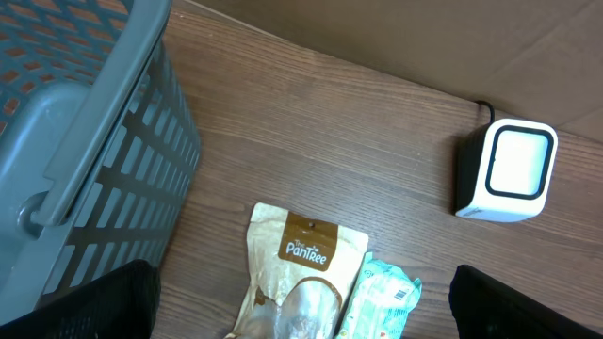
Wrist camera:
finger alignment to the teal pack at (x=386, y=295) - Right by 103 millimetres and down by 229 millimetres.
move to the grey basket at (x=101, y=142) in tool frame - Left by 98 millimetres, up by 19 millimetres and forward by 69 millimetres.
lateral gap to the PanTree snack bag at (x=306, y=250) - Right by 5 millimetres.
